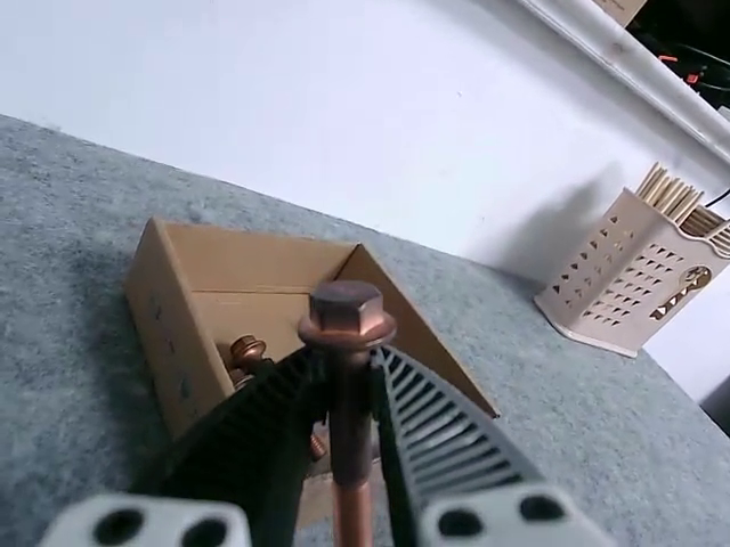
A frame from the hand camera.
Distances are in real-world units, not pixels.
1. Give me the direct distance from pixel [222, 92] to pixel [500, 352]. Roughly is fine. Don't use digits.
Three hundred twenty-five millimetres
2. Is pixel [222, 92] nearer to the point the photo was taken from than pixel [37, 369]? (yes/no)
No
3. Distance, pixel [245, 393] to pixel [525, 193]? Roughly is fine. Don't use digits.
Five hundred thirty-two millimetres
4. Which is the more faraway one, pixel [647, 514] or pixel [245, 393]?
Pixel [647, 514]
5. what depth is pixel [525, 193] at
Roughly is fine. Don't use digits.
Five hundred eighty-four millimetres
